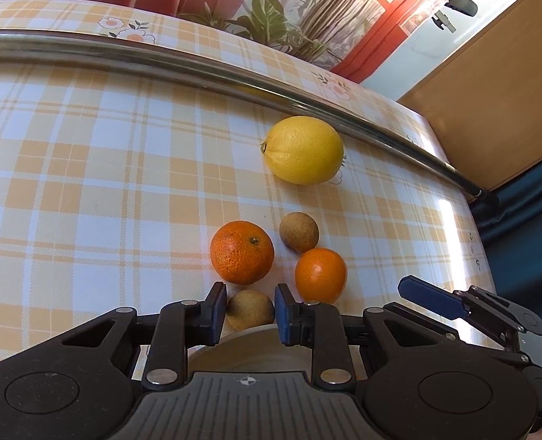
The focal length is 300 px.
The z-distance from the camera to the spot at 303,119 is 206 mm.
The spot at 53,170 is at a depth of 140 mm.
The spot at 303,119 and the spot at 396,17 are 583 mm apart.
